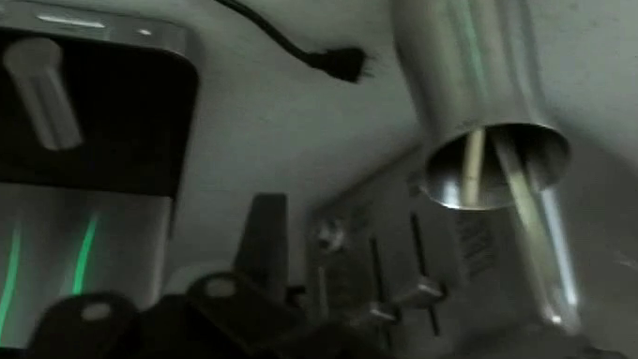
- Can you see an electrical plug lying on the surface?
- Yes, near the top.
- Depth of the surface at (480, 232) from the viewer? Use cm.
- Looks like 49.6 cm.
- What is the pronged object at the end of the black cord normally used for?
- Connecting an appliance to a power outlet.
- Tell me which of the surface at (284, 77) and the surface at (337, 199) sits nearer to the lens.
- It's the surface at (284, 77).
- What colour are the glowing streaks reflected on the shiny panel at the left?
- The streaks are green.
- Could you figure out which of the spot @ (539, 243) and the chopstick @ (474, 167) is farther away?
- The spot @ (539, 243).
